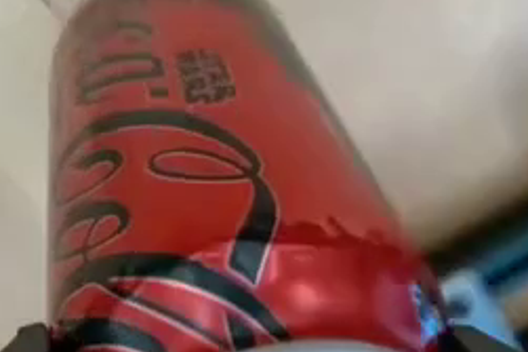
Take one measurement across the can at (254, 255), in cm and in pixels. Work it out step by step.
Real size ≈ 5.4 cm
Opposite edges: (49, 283), (405, 235)
Size in pixels = √((405 − 49)² + (283 − 235)²) = 359 px
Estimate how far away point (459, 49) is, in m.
0.211
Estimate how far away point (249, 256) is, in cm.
8.8
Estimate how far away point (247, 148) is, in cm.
10.7
